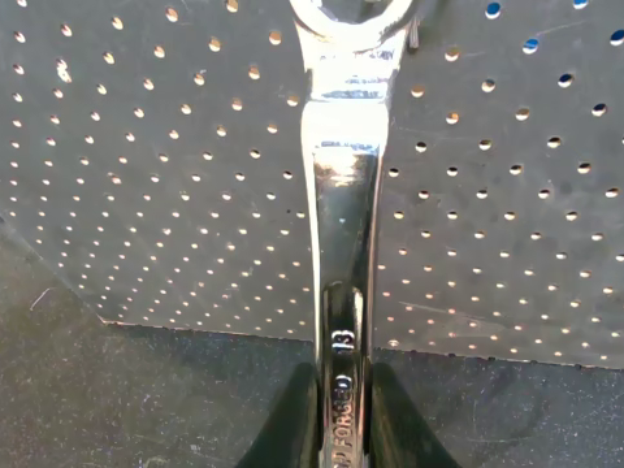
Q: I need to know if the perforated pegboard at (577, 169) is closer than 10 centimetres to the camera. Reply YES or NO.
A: NO
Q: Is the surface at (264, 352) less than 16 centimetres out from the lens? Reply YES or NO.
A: NO
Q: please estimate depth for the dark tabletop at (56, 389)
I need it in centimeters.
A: 35.5 centimetres
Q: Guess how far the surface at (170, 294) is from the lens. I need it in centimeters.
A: 32.3 centimetres
